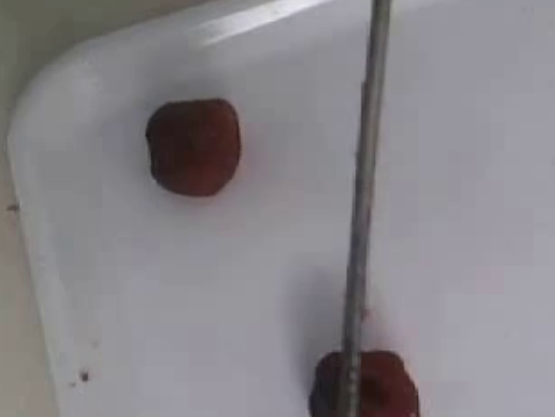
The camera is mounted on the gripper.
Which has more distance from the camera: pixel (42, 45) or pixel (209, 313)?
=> pixel (42, 45)
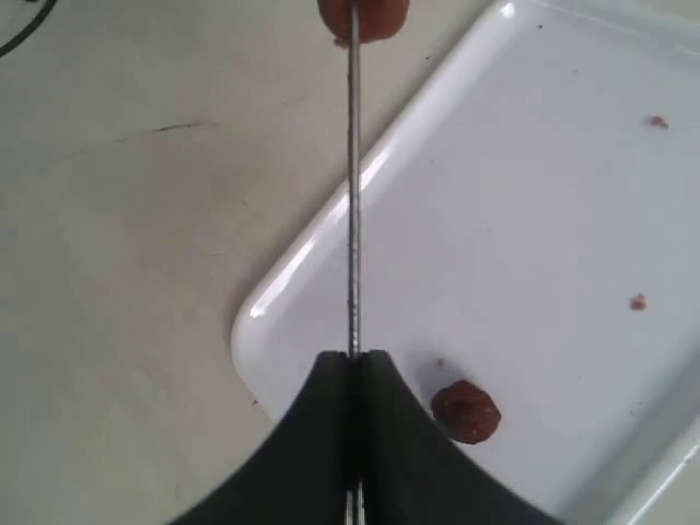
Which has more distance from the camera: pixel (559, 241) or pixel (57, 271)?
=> pixel (57, 271)
